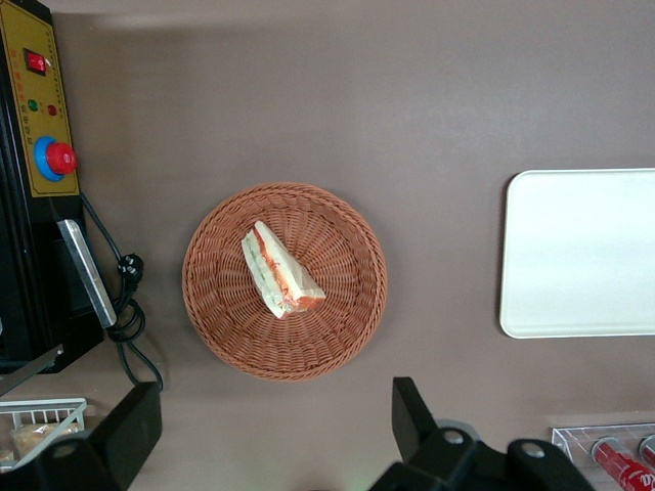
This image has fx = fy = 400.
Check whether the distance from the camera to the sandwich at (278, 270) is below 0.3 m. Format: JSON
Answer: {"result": false}
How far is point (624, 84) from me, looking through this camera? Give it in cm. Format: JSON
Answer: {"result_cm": 57.5}
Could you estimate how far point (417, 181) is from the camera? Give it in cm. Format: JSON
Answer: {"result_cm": 59.8}
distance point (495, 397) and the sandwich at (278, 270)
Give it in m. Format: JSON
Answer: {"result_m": 0.432}
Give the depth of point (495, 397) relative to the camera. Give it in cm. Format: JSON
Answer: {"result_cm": 66.1}
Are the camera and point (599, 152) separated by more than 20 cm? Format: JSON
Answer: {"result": true}
